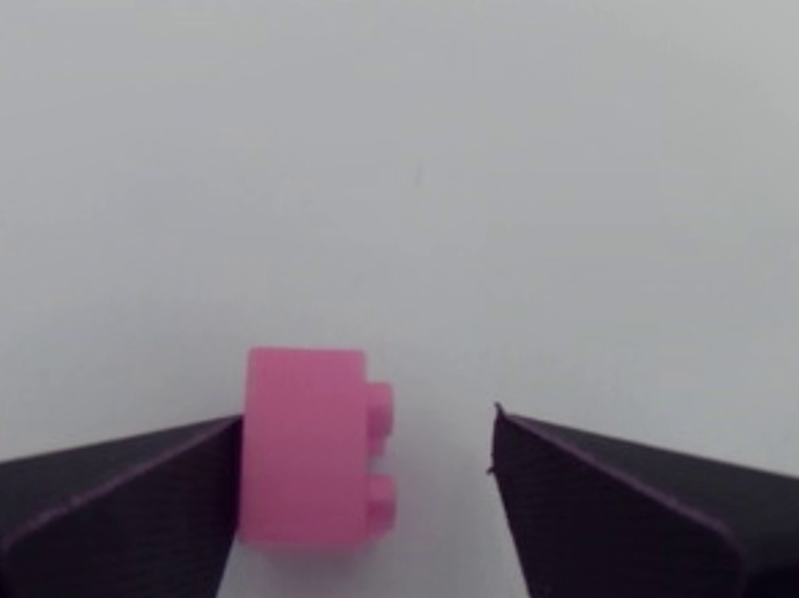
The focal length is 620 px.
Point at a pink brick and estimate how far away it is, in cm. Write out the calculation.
Location: (312, 449)
Edge pixels: (316, 350), (316, 550)
Span in the image = 550 - 350 = 200 px
Actual span: about 3.2 cm
Depth = focal length * actual span / span in the image = 620 * 3.2 / 200 = 9.9 cm
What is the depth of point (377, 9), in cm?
19.2
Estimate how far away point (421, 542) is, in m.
0.11
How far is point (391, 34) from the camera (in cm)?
18.6
